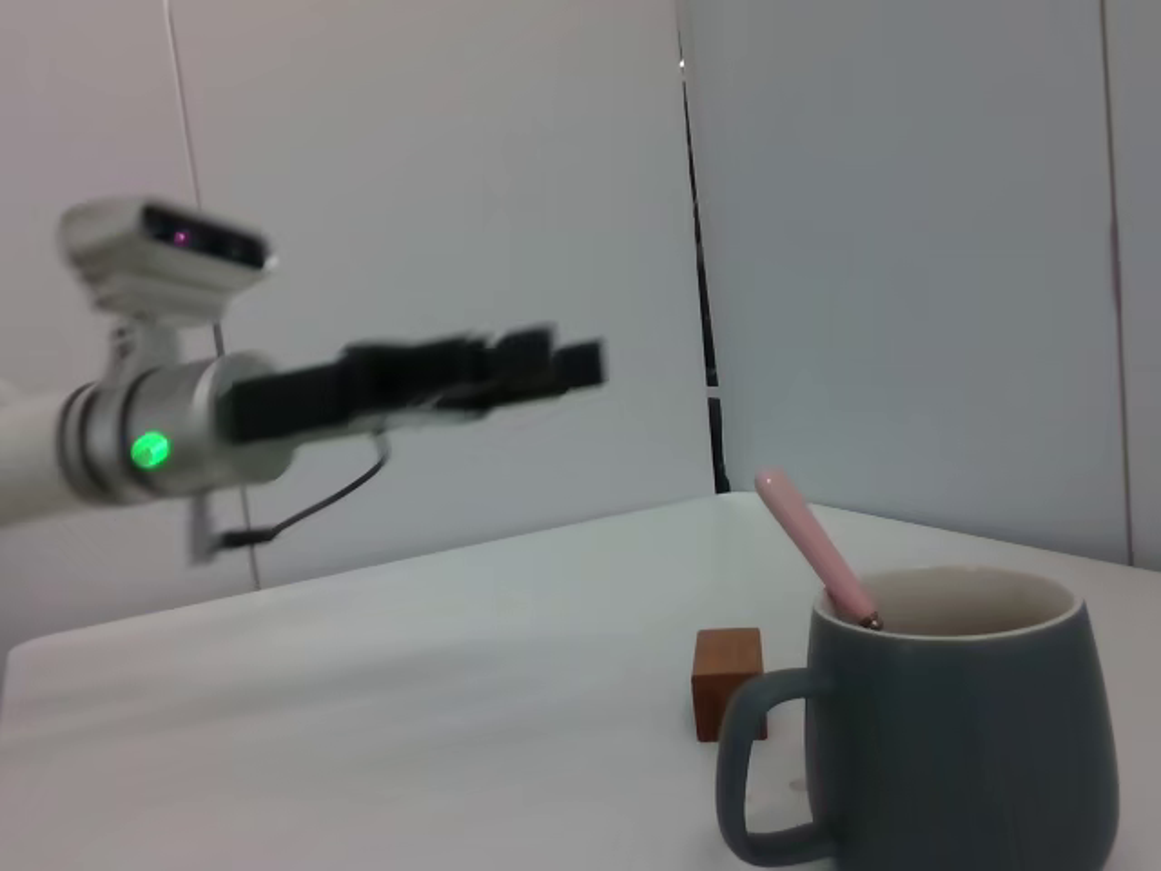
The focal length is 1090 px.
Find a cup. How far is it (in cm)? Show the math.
Pixel: (962, 752)
Opposite edges: (724, 719), (1109, 719)
Size in the image = 1109 - 724 = 385 px
Physical size ≈ 11.3 cm
Depth = focal length × physical size / size in the image = 1090 × 11.3 / 385 = 32.0 cm
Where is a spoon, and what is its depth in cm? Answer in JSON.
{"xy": [808, 534], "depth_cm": 37.1}
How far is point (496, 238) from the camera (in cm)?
87.3
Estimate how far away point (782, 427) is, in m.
0.931
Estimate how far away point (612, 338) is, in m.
0.928
